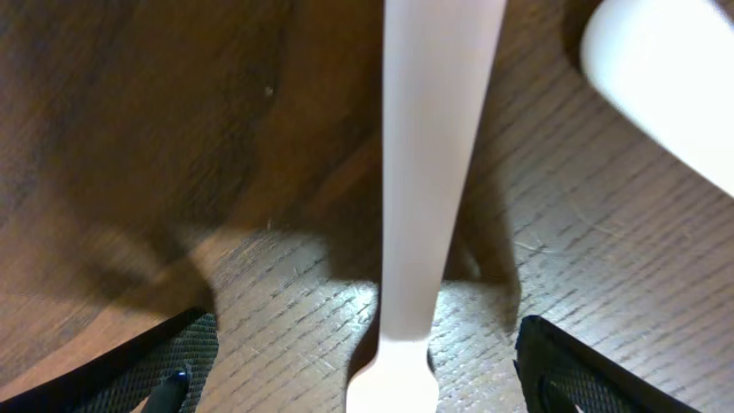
The horizontal offset in the image from the tool tip to the white spoon at pixel column 442, row 33 is 0.6 in right.
Relative to where the jaws point in the wrist view, the white spoon at pixel column 442, row 33 is 2.8 in up.
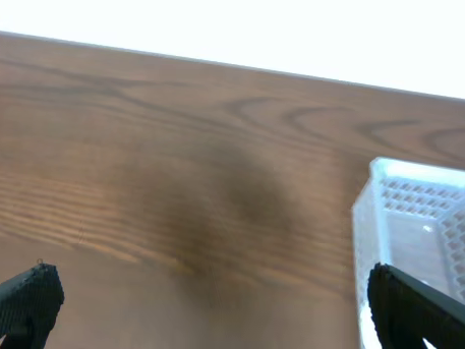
The horizontal offset in the image from the tool tip to the container at pixel column 436, row 225 is 10.9 in right.
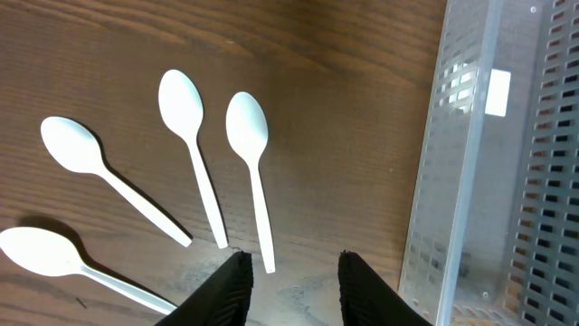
The horizontal offset in the image from the tool tip to the white spoon at pixel column 179, row 99 is 4.0 in left.
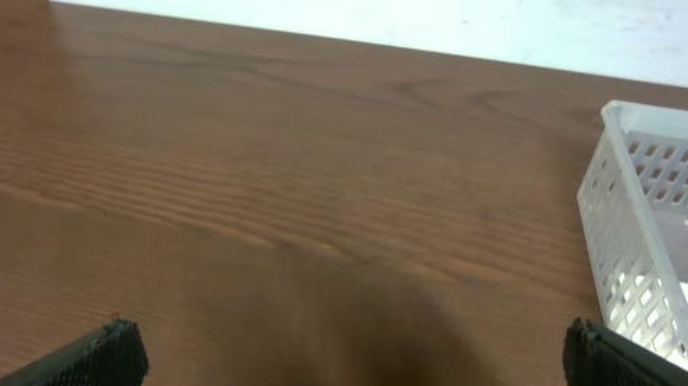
The horizontal offset in the image from the tool tip to the container at pixel column 684, row 200 is 11.3 in right.
